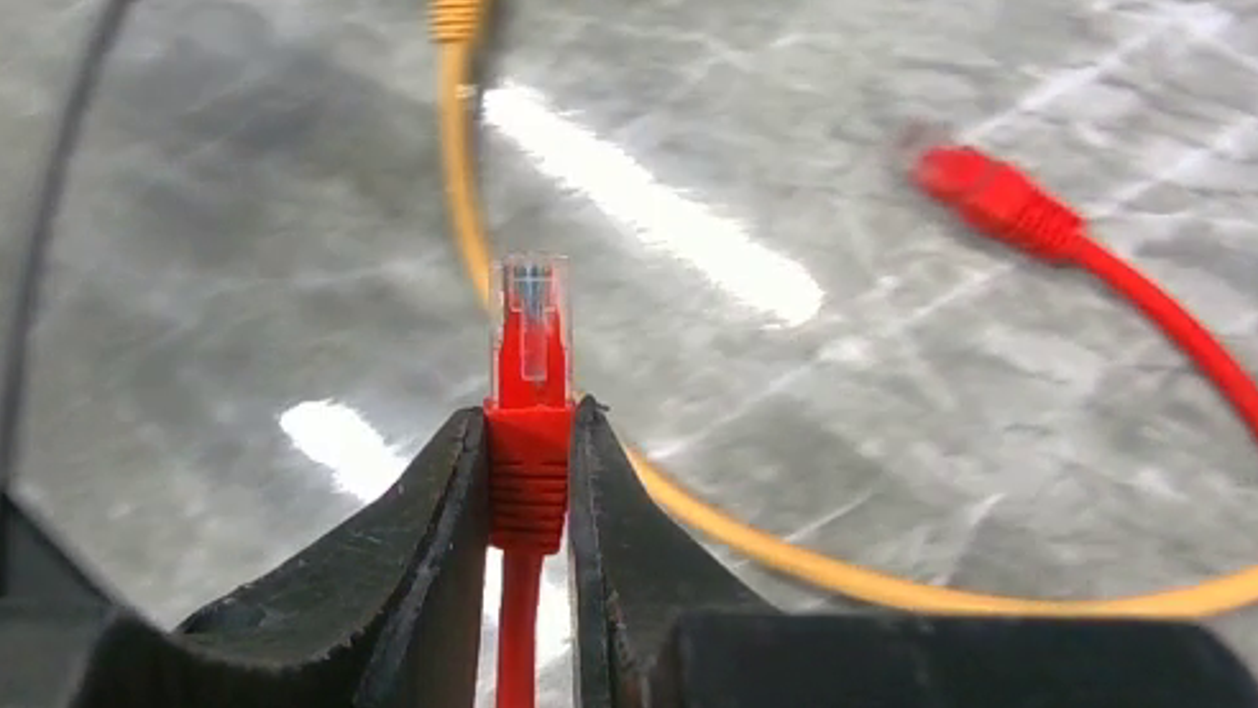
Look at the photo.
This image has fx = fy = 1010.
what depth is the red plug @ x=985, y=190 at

8.5in

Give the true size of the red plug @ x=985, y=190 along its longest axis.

1.5in

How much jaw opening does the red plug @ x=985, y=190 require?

0.6in

